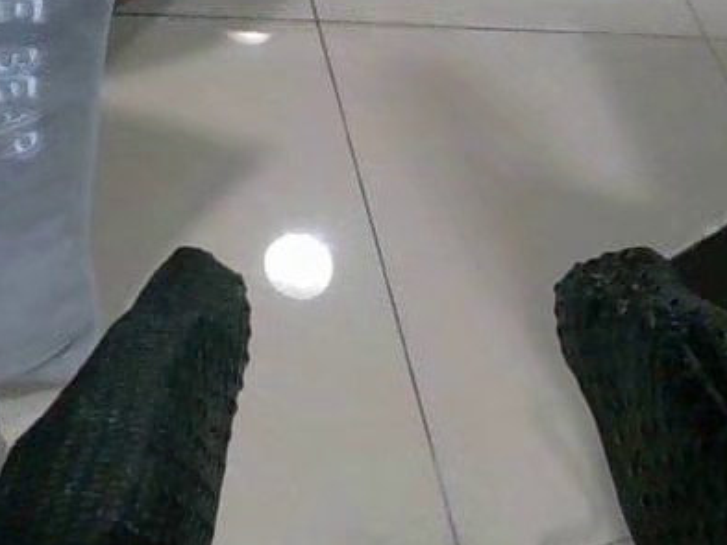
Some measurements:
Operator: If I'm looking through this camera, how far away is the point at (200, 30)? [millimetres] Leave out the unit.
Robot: 777
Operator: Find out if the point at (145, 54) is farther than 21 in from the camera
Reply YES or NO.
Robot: YES
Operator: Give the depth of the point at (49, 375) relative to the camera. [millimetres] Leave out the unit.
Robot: 531
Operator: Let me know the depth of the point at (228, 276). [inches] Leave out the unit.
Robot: 3.9
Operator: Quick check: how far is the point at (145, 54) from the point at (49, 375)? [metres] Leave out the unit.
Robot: 0.364
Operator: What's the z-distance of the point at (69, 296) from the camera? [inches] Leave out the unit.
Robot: 19.8
